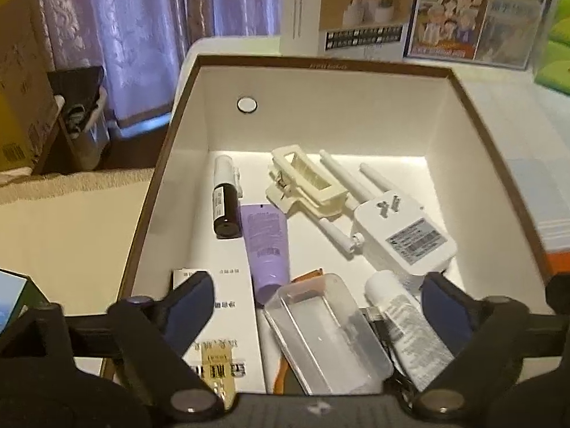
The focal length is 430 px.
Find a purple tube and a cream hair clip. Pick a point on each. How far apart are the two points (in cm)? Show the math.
Purple tube: at (264, 246), depth ≈ 33.6 cm
Cream hair clip: at (306, 184), depth ≈ 38.1 cm
Offset in the image plane ≈ 5.9 cm
Depth offset = 38.1 - 33.6 = 4.5 cm
Distance = sqrt(offset in the image plane^2 + depth offset^2) = sqrt(5.9^2 + 4.5^2) = 7.4 cm
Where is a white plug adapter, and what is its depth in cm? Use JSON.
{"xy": [406, 239], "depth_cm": 34.4}
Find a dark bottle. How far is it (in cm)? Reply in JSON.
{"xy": [224, 200], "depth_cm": 37.2}
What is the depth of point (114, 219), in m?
0.726
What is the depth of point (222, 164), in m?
0.420
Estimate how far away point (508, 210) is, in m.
0.279
